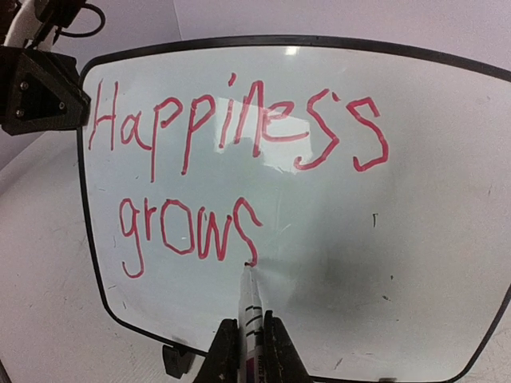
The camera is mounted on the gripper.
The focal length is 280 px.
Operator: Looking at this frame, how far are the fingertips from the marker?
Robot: 0.9 cm
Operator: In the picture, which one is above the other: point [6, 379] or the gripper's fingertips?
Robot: the gripper's fingertips
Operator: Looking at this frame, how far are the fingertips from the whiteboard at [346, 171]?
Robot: 8.0 cm
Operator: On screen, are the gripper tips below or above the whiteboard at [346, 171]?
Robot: below
